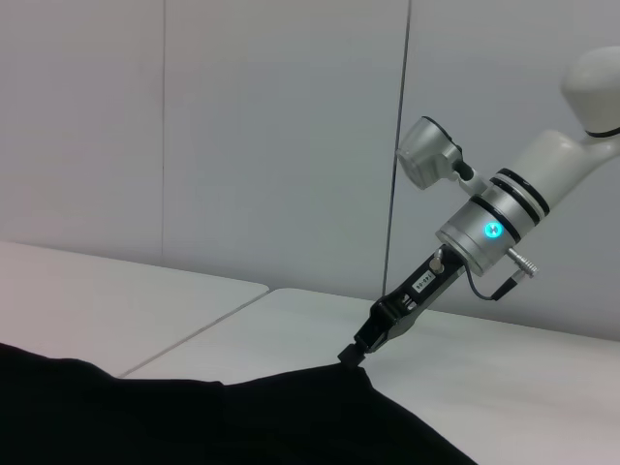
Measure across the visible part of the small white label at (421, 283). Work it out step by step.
True span ~ 2.1 cm
Endpoints: (415, 290), (431, 273)
Span in the image = sqrt((431 - 415)**2 + (290 - 273)**2) = 23 px
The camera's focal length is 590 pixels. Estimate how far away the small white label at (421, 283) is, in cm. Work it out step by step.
Depth = focal length * true span / span in the image = 590 * 2.1 / 23 = 53.9 cm
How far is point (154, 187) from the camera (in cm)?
94.4
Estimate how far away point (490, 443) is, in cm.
48.0
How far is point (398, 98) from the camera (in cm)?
80.4
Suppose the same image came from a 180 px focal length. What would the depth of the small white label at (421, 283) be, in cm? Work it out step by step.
Depth = focal length * true span / span in the image = 180 * 2.1 / 23 = 16.4 cm
